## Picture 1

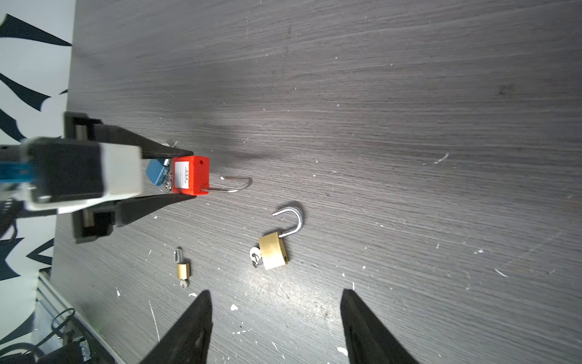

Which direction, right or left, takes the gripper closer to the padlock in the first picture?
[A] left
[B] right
[A]
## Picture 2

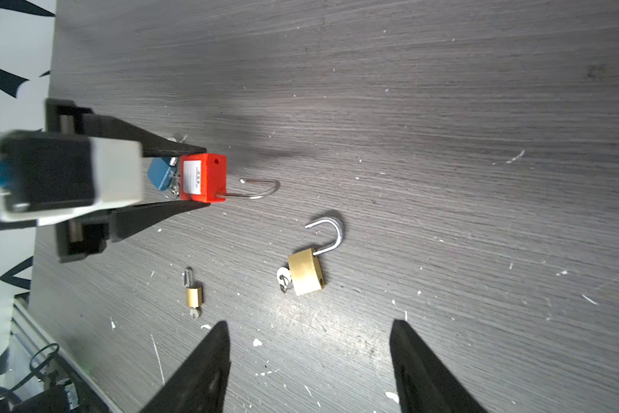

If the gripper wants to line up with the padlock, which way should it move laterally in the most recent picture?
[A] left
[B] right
[A]
